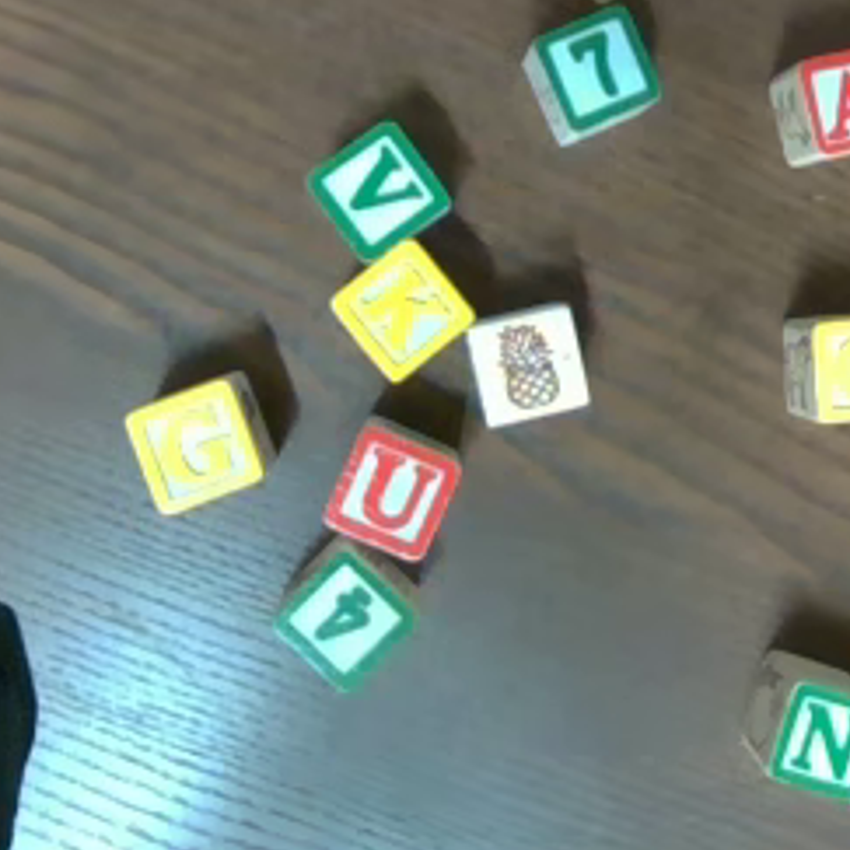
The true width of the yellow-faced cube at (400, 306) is 29 mm.
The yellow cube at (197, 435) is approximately 35 mm in width.
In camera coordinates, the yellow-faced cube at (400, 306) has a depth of 320 mm.
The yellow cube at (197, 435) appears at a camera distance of 312 mm.
